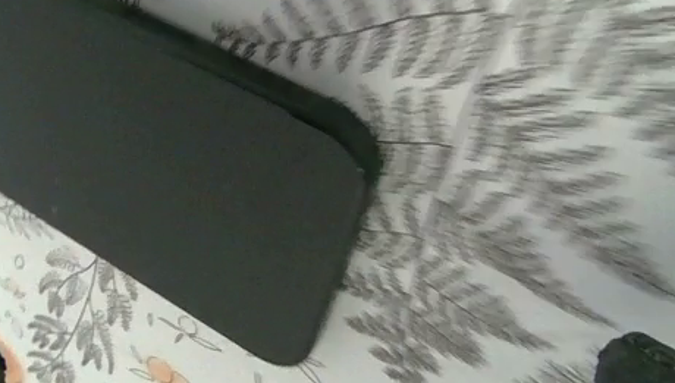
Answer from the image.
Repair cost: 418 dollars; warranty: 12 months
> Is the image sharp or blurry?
Somewhat blurry
> Compute the depth of the spot at pixel 423,311 in camera coordinates. I need it in inches.
5.3 in
> Depth reading at the spot at pixel 113,121? I need it in inches.
5.5 in
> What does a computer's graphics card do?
It produces the images that are shown on the screen.
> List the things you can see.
A dark rounded flat object, a leaf-patterned surface, and dark shapes at the edges
> Guess how far the spot at pixel 97,253 is from the lens. I need it in inches.
6.7 in
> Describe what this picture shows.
A dark, flat object with rounded corners lies on a white surface printed with grey leaves and some orange flowers.
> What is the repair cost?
418 dollars
